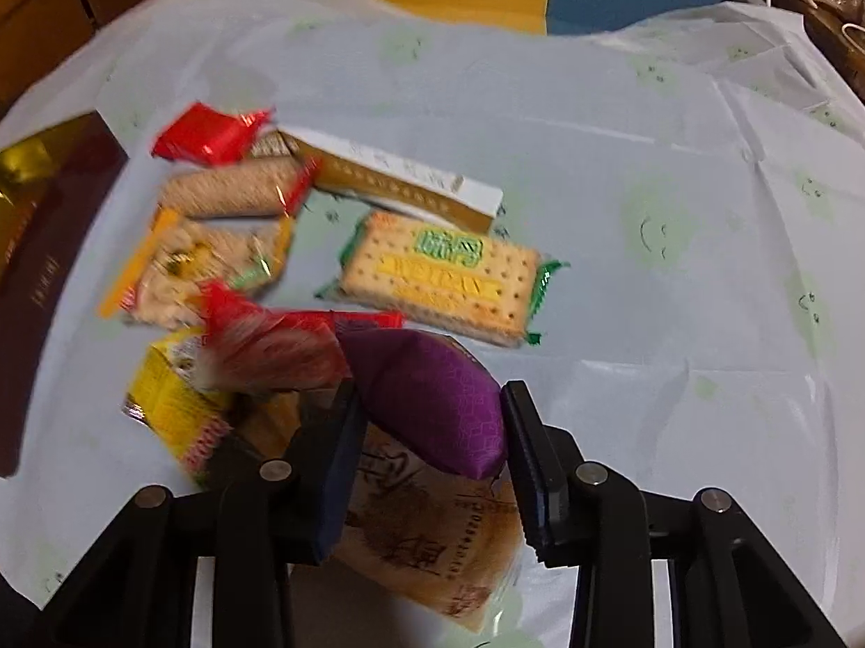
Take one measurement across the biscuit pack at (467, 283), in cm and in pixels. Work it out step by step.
Actual size ≈ 9.0 cm
Edges: (351, 249), (536, 303)
Size in the image = √((536 - 351)² + (303 - 249)²) = 193 px
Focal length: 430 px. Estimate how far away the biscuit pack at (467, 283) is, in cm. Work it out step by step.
Depth = focal length × actual size / size in the image = 430 × 9.0 / 193 = 20.1 cm
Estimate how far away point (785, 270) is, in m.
0.206
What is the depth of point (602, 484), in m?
0.070
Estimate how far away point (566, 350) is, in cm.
19.1
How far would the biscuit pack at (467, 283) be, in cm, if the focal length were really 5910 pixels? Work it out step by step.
Depth = focal length × actual size / size in the image = 5910 × 9.0 / 193 = 275.6 cm
